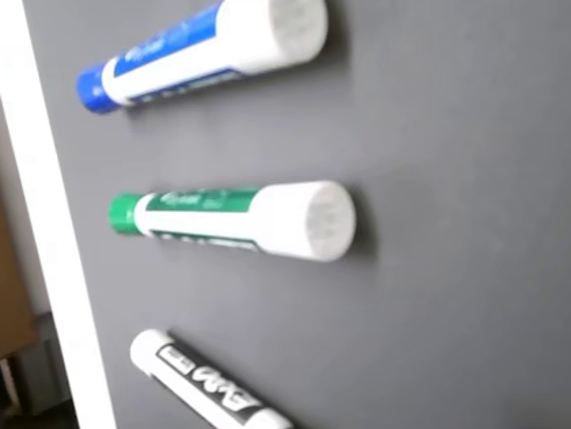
estimated depth of the spot at pixel <18, 147> (cm):
35.9
the spot at pixel <437, 11> camera range (cm):
8.3
the spot at pixel <406, 353> camera depth (cm):
10.8
the spot at pixel <514, 137> depth estimate (cm):
7.9
nearest pick (the spot at pixel <176, 148>, the spot at pixel <316, 330>):
spot at pixel <316, 330>
